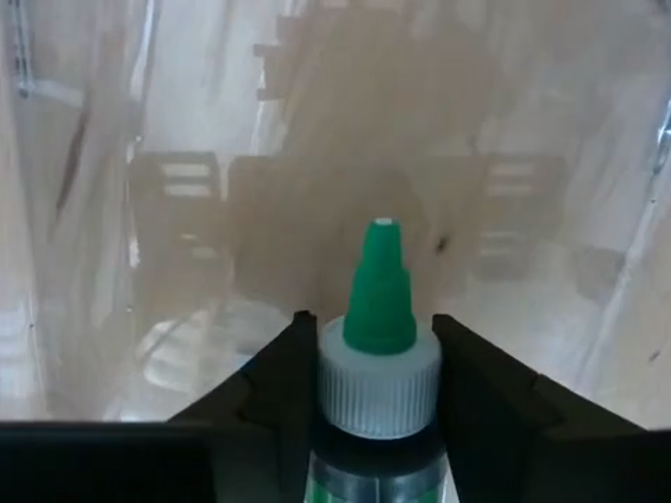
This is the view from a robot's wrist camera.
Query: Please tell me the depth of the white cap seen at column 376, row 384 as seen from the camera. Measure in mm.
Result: 83 mm
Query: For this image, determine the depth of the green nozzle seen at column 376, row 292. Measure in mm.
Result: 87 mm
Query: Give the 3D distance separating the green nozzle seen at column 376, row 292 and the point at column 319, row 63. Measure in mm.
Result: 46 mm
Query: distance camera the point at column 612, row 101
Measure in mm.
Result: 90 mm
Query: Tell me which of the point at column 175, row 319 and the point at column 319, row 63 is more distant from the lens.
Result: the point at column 175, row 319
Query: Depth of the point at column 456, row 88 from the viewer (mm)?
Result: 89 mm
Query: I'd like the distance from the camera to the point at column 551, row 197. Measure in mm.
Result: 97 mm
